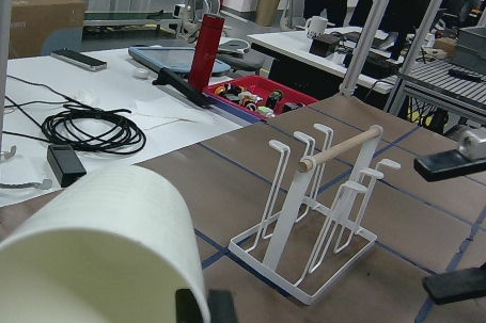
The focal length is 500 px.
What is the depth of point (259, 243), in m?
0.71
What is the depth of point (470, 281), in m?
0.51
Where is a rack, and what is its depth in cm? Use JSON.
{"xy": [342, 241], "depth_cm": 76.8}
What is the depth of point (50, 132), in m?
1.03
